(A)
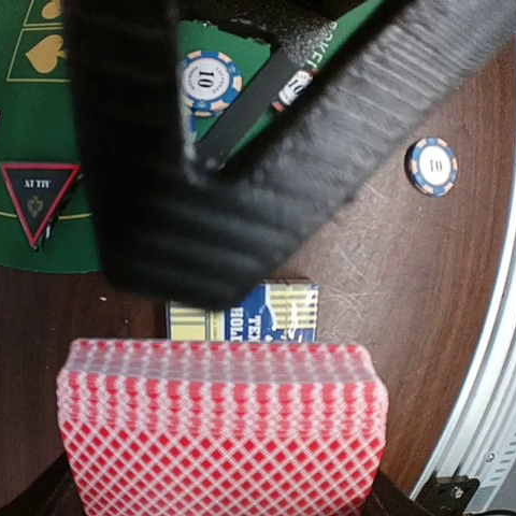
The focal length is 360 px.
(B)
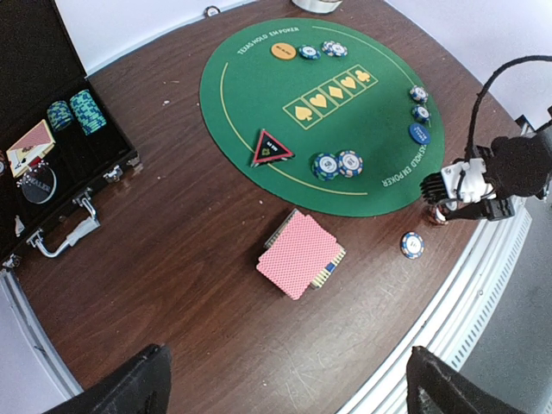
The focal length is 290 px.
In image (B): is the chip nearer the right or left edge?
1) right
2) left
1
